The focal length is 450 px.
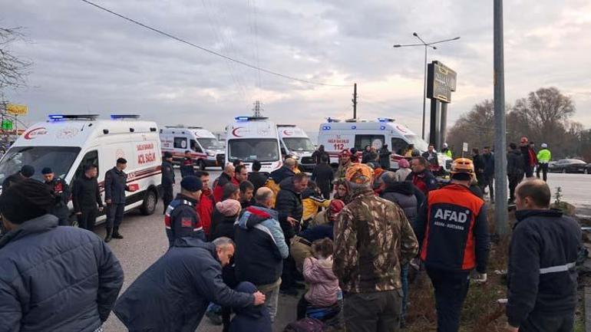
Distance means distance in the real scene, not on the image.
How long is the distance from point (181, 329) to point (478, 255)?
252 cm

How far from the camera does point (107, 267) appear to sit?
2736mm

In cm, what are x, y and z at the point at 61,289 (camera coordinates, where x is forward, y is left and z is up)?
(243, 127, -67)

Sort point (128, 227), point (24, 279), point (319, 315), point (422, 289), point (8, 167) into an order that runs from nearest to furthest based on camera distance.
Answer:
1. point (24, 279)
2. point (319, 315)
3. point (422, 289)
4. point (8, 167)
5. point (128, 227)

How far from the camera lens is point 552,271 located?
2.92 metres

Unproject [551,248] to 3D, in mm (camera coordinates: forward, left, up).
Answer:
(2877, -1650, -534)

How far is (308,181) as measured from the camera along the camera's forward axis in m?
7.04

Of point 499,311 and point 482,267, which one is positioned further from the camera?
point 499,311

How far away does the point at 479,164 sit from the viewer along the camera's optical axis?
1423 centimetres

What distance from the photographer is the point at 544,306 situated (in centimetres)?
294

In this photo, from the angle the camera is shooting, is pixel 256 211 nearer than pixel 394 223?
No

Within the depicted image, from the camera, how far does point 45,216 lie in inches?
98.2

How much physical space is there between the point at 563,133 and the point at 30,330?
90.6m

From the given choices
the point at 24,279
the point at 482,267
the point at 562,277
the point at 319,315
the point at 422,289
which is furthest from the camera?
the point at 422,289

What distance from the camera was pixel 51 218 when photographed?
250cm

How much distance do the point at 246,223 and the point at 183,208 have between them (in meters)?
0.90

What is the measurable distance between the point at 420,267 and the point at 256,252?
2.65 meters

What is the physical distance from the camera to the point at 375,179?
707 cm

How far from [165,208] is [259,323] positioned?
29.4 ft

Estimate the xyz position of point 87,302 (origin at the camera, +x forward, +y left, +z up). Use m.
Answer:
(2.59, 1.21, -0.79)

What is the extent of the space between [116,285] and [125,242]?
7.12 meters

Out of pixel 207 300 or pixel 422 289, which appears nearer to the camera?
pixel 207 300

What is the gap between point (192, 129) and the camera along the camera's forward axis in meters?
27.4
